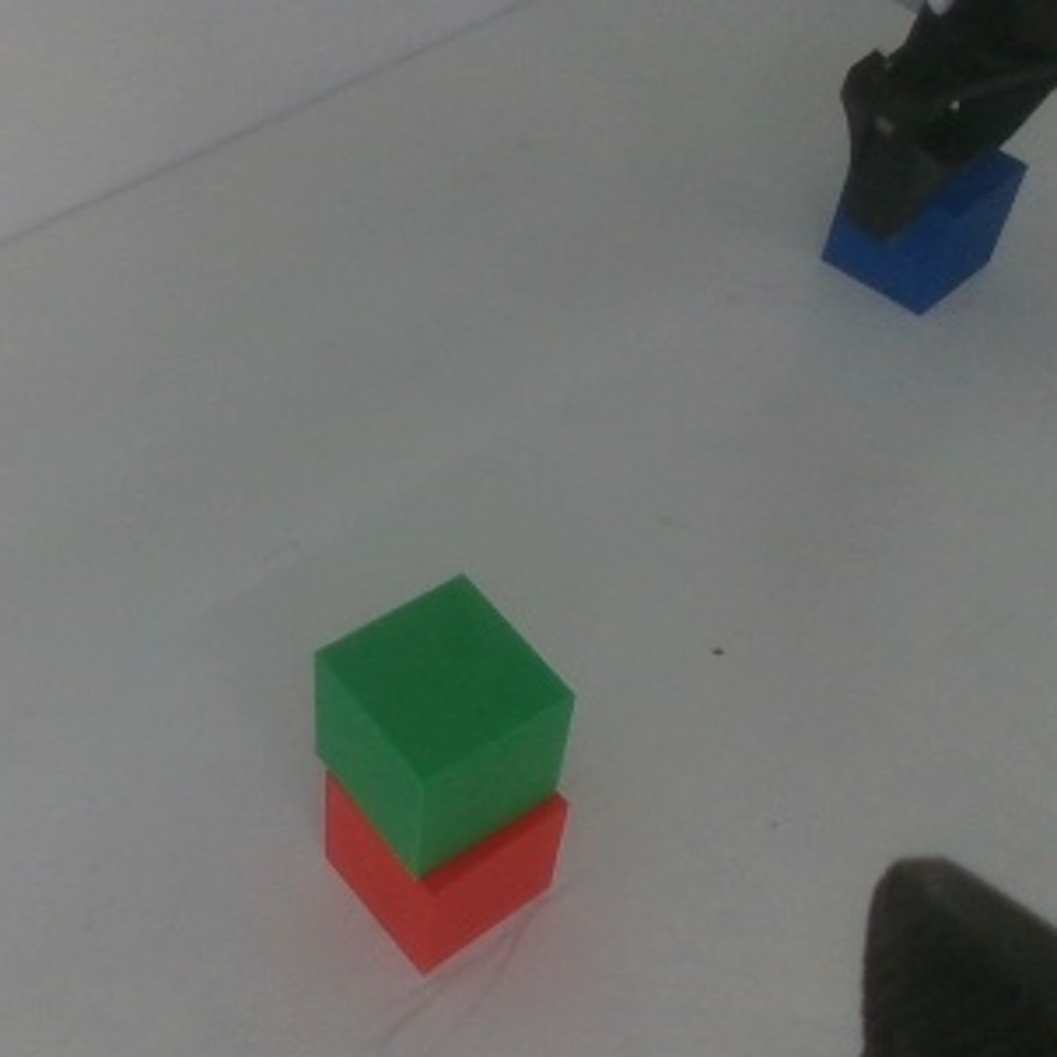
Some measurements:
will need to grip the small matte green cube at <439, 698>, how wide is it 6.3 centimeters
quick check: the small matte bright-red cube at <439, 908> or the blue cube at <915, 264> closer to cam? the small matte bright-red cube
Please determine how far apart the small matte green cube at <439, 698> and the small matte bright-red cube at <439, 908> are. 7.3 centimeters
